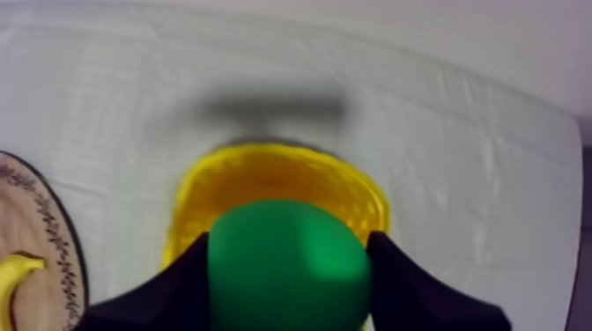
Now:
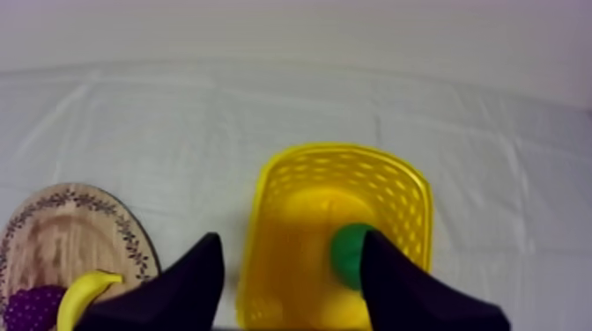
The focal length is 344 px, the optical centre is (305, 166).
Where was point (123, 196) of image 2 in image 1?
[43, 167]
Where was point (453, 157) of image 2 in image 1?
[422, 149]
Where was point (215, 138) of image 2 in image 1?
[144, 102]
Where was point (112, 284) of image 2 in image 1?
[34, 270]
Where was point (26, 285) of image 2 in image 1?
out of view
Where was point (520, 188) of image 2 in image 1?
[489, 193]
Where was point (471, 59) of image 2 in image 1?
[467, 38]
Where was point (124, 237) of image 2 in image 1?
[44, 218]
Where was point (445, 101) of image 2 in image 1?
[426, 80]
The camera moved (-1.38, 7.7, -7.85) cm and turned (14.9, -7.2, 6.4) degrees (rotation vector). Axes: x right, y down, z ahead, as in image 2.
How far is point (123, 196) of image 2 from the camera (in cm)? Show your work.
In image 1: (43, 167)
Lens distortion: too large to triangulate
Depth: about 40.6 cm
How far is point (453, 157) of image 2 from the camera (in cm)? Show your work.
In image 1: (422, 149)
Lens distortion: too large to triangulate
Depth: about 46.1 cm
